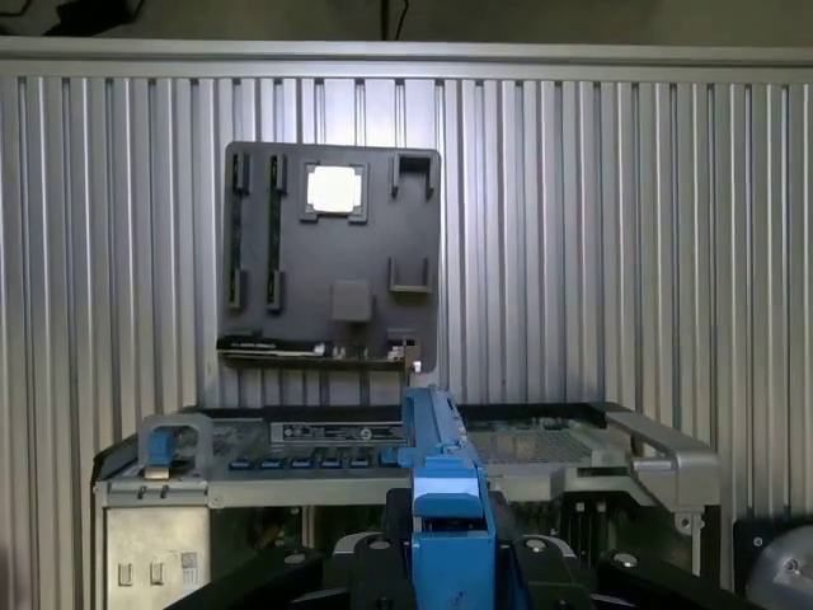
Input: When you look at this photo, can you tell me which of the two, the ribbed table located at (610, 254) or the disk, is positioned farther away from the camera that took it?
Output: The ribbed table
Input: What's the distance between the chip located at (333, 191) and the holder located at (370, 243)?
Output: 59 mm
Input: How much is the width of the holder?
Output: 198 mm
Input: What depth does the camera see the holder at?
Output: 479 mm
